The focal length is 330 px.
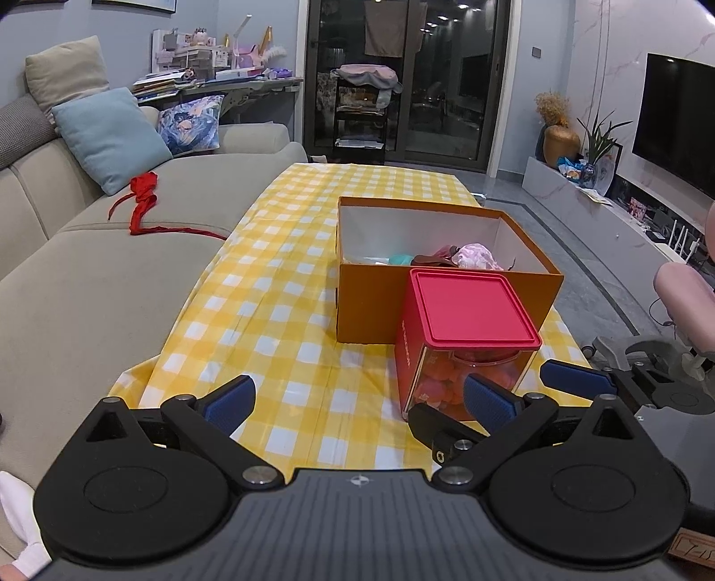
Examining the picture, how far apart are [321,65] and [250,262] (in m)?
2.49

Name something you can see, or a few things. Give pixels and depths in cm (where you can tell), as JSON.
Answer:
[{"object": "limp red cloth", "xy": [143, 201], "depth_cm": 71.5}, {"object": "yellow checked tablecloth", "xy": [277, 286], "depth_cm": 50.1}, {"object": "clear square canister", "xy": [464, 352]}, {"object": "beige sofa", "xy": [90, 286], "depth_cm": 46.1}, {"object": "open orange cardboard box", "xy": [447, 250], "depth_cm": 53.0}]

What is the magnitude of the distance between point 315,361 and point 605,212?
6.369 feet

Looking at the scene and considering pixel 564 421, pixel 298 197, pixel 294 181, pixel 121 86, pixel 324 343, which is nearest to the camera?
pixel 564 421

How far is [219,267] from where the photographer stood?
536 millimetres

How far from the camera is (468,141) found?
2.65 m

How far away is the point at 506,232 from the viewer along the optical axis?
1.718 ft

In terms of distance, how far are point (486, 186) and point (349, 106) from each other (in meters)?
1.26

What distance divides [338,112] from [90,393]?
2529 mm

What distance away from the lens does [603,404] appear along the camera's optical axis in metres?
0.08

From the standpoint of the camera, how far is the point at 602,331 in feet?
3.53

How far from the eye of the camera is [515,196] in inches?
90.01

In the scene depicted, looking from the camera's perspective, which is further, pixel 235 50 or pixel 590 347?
pixel 235 50

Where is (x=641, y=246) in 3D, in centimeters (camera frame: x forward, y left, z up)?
(123.0, -143.7, 26.4)

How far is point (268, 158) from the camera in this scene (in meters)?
1.14

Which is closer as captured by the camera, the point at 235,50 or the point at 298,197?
the point at 298,197

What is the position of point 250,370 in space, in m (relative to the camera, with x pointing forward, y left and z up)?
(0.366, 0.126, -0.084)

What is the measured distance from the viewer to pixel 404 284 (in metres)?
0.36
